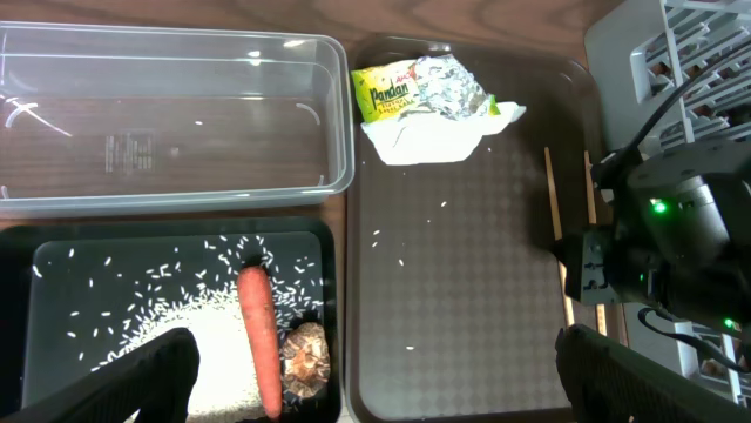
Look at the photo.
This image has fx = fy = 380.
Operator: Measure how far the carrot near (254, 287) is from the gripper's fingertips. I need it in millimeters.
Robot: 261
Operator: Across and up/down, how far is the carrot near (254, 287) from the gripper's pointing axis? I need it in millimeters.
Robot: left: 108, down: 133
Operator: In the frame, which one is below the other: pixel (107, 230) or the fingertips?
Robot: the fingertips
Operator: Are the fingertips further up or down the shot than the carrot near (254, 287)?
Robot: down
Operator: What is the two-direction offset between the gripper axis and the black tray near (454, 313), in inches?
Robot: right: 3.1, down: 7.5
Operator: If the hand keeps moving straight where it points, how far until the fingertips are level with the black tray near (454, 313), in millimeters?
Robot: 233
